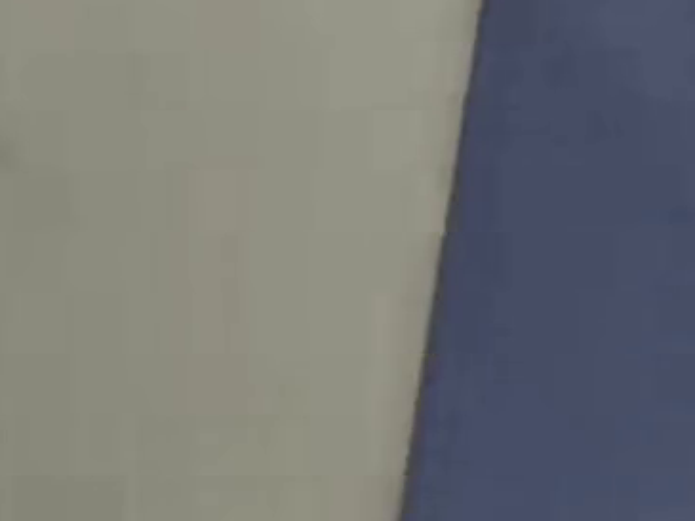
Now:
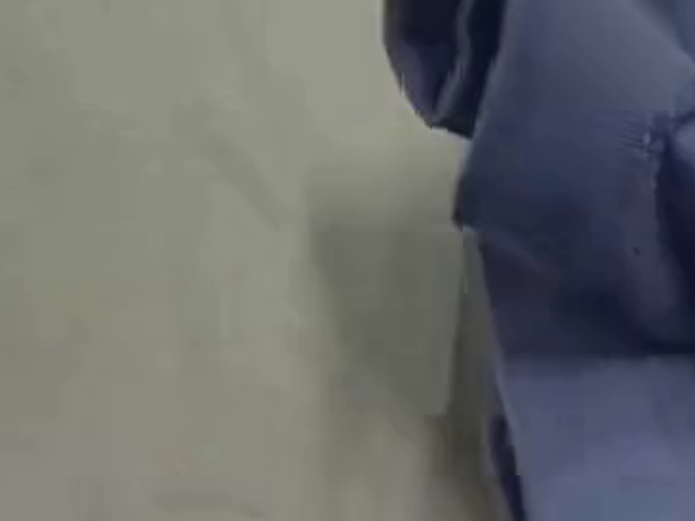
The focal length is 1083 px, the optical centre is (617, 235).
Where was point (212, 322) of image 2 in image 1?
[311, 245]
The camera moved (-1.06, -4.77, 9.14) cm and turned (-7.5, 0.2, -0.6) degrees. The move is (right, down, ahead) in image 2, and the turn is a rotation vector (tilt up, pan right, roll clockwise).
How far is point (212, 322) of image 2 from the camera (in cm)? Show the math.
Match in image 1: (311, 245)
Lens distortion: too large to triangulate
Estimated depth ≈ 17.2 cm
